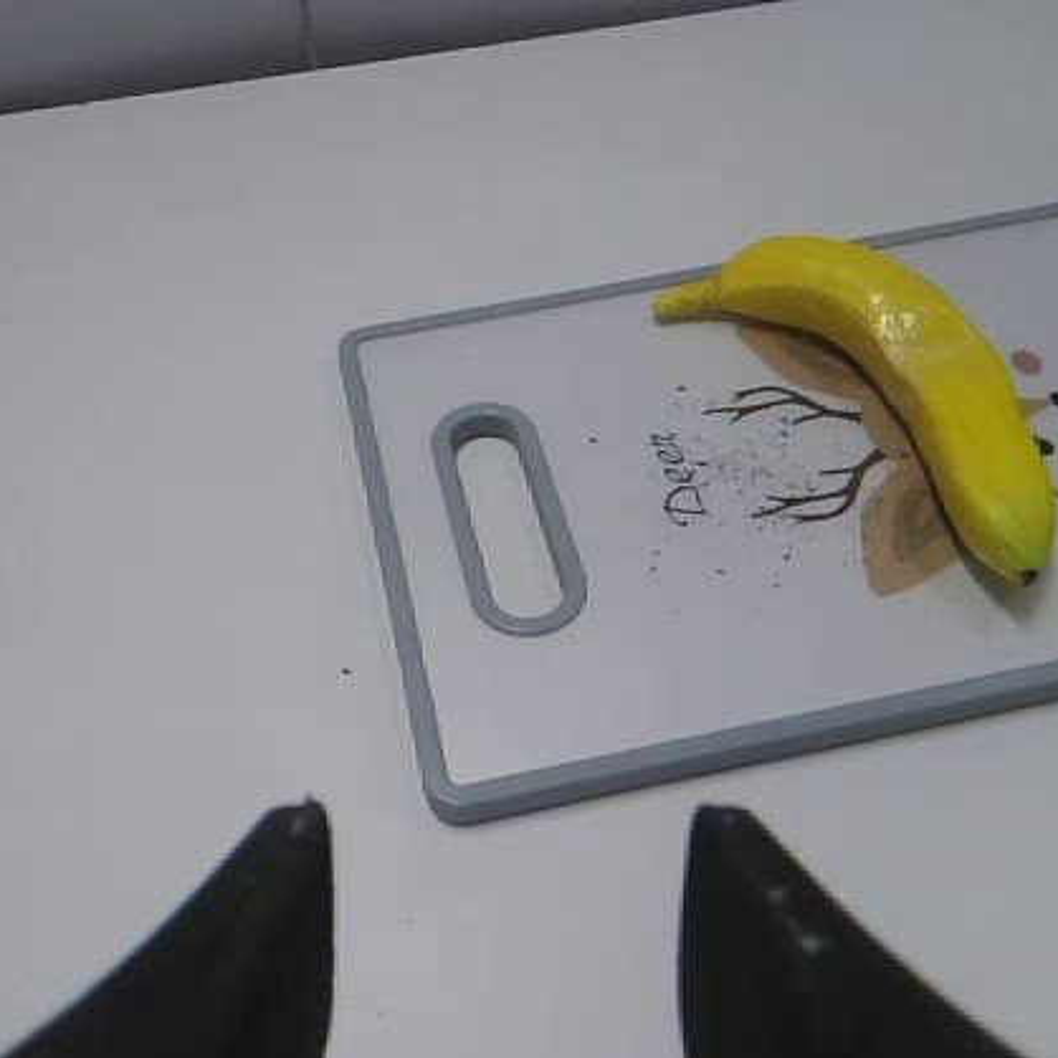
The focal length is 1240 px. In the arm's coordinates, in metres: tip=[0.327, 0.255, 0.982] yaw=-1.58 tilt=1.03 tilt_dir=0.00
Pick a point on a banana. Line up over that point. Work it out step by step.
Banana: pixel (922, 383)
Where the gripper would land: below the image
Gap right in the image ≈ 0.146 m
Gap up in the image ≈ 0.276 m
Image right, in the arm's axes = (cos(yaw), sin(yaw)) = (cos(-1.58), sin(-1.58)) = (-0.009, -1.000)
Image up, in the arm's axes = (-sin(yaw), cos(yaw)) = (1.000, -0.009)
Move = gap right × image right + gap up × image up = 0.146 × (-0.009, -1.000) + 0.276 × (1.000, -0.009) = (0.275, -0.148) m
Target = tip + move = (0.327, 0.255) + (0.275, -0.148) = (0.602, 0.107) m
Length of the move = √(0.275² + (-0.148)²) = 0.312 m
Lined up before the move (within 0.02 m)? 0.312 ≥ 0.02, so no
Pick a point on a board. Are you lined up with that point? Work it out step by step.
Board: pixel (682, 684)
Where the gripper would land: below the image
Gap right in the image ≈ 0.057 m
Gap up in the image ≈ 0.169 m
Image right, in the arm's axes = (cos(yaw), sin(yaw)) = (cos(-1.58), sin(-1.58)) = (-0.009, -1.000)
Image up, in the arm's axes = (-sin(yaw), cos(yaw)) = (1.000, -0.009)
Move = gap right × image right + gap up × image up = 0.057 × (-0.009, -1.000) + 0.169 × (1.000, -0.009) = (0.168, -0.059) m
Target = tip + move = (0.327, 0.255) + (0.168, -0.059) = (0.495, 0.196) m
Length of the move = √(0.168² + (-0.059)²) = 0.178 m
Lined up (within 0.02 m)? 0.178 ≥ 0.02, so no
